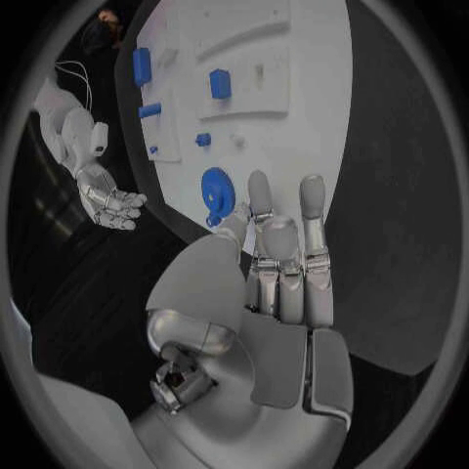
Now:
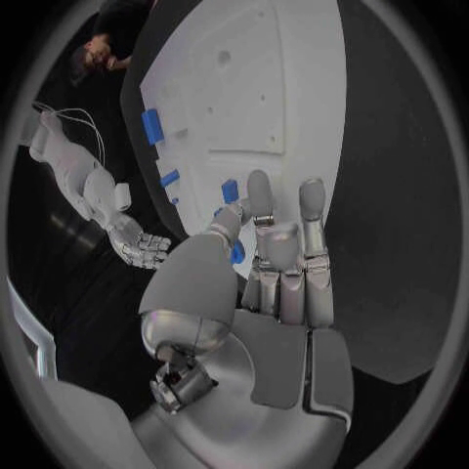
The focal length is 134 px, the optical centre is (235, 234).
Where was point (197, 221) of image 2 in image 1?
[177, 173]
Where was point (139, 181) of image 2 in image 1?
[123, 158]
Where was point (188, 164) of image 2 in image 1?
[172, 93]
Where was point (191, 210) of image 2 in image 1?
[171, 157]
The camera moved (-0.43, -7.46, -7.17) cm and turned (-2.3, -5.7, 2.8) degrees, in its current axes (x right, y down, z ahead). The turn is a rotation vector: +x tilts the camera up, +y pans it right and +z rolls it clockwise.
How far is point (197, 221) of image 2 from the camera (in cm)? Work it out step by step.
Same point in image 1: (177, 173)
Lens distortion: too large to triangulate
Depth by eye ≈ 31.7 cm
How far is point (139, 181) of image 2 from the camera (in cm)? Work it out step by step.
Same point in image 1: (123, 158)
Lens distortion: too large to triangulate
Depth by eye ≈ 65.2 cm
